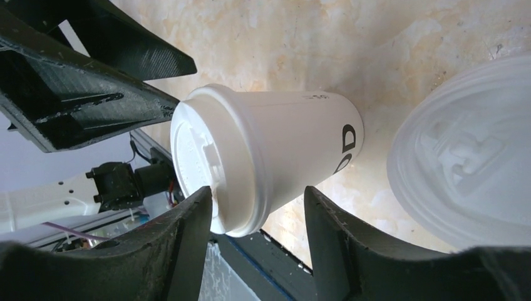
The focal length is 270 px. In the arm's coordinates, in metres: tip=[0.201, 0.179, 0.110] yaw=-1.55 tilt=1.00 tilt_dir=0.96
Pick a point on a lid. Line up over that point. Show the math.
Lid: at (459, 158)
Spot straight below the gripper: (337, 160)
Error right in the picture ≈ 0.073 m
Error up in the picture ≈ 0.025 m
Picture right, in the arm's axes = (cos(yaw), sin(yaw)) = (cos(-1.55), sin(-1.55)) = (0.021, -1.000)
Picture up, in the arm's axes = (-sin(yaw), cos(yaw)) = (1.000, 0.021)
Move = error right × picture right + error up × picture up = 0.073 × (0.021, -1.000) + 0.025 × (1.000, 0.021) = (0.027, -0.072) m
Target = tip + move = (0.201, 0.179) + (0.027, -0.072) = (0.228, 0.107) m
Length of the move = √(0.027² + (-0.072)²) = 0.077 m
Lined up already (within 0.02 m)? 0.077 ≥ 0.02, so no
